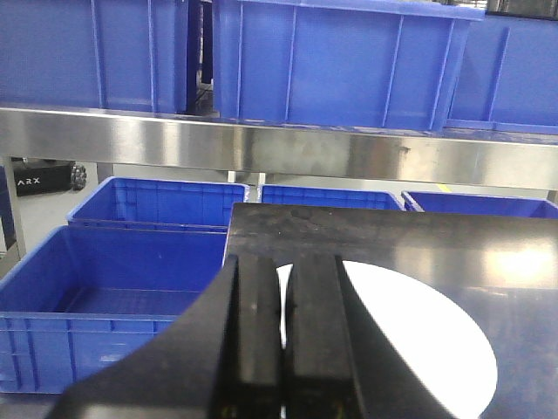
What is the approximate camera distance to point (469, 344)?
311mm

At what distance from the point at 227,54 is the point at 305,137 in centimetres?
13.7

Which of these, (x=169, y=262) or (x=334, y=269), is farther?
(x=169, y=262)

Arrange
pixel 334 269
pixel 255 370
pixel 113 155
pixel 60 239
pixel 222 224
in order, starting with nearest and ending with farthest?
pixel 255 370, pixel 334 269, pixel 113 155, pixel 60 239, pixel 222 224

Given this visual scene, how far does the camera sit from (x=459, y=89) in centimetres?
61.3

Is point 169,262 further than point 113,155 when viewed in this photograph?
Yes

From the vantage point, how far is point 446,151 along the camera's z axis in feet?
1.829

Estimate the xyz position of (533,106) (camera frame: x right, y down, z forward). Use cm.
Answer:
(37.0, -12.2, 61.7)

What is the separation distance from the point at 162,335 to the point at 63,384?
0.826 metres

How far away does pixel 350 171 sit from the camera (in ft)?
1.814

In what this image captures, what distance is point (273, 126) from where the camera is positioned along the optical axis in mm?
533

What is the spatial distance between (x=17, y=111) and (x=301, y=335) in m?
0.534

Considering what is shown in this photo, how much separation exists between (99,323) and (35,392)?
0.629ft

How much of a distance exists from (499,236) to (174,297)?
2.527 ft

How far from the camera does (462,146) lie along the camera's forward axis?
55.9 centimetres

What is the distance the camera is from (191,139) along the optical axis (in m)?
0.525

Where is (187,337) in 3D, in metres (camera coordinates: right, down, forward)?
(-0.014, 0.025, 0.077)

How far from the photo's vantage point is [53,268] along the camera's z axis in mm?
974

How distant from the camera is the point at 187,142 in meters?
0.526

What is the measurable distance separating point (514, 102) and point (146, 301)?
2.834 feet

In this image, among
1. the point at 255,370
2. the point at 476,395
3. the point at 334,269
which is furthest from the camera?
the point at 476,395

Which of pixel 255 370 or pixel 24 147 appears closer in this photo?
pixel 255 370

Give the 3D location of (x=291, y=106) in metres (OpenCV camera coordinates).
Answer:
(0.027, -0.107, 0.543)
